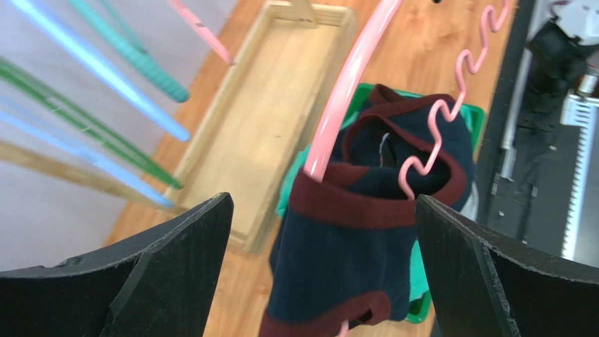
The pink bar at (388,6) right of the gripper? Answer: yes
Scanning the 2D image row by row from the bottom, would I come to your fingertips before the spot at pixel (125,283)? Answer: no
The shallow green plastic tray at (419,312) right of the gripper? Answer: yes
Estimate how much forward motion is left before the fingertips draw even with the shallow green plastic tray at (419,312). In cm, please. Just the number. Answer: 5.5
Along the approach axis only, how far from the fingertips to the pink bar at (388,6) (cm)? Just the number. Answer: 8.4
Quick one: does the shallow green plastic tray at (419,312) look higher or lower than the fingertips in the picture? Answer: lower
